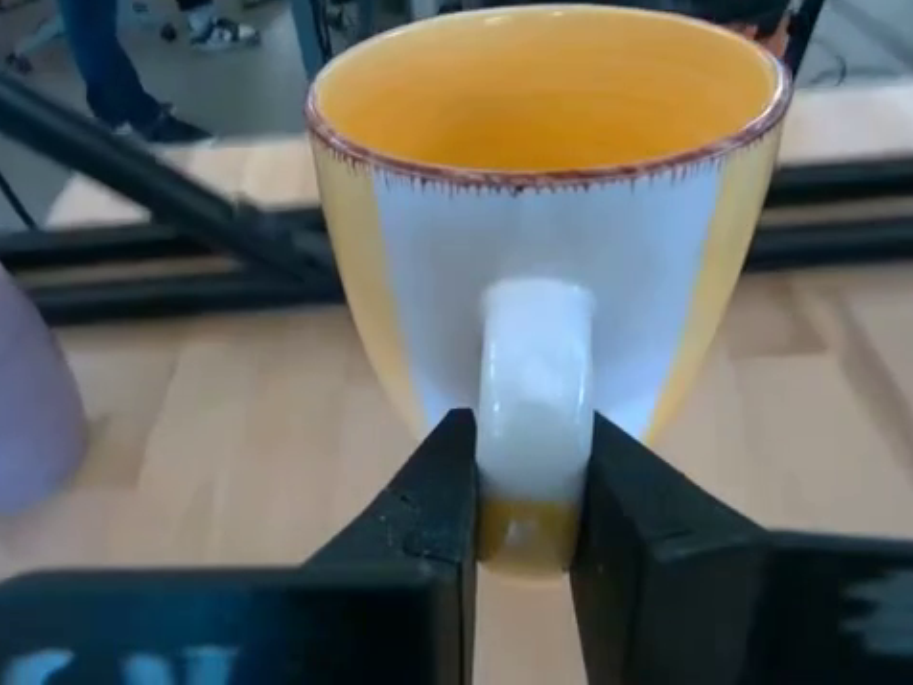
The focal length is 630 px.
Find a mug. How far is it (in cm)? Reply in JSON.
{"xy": [545, 225], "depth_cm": 8.8}
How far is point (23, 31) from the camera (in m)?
2.859
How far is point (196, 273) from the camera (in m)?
0.353
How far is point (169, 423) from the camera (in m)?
0.304
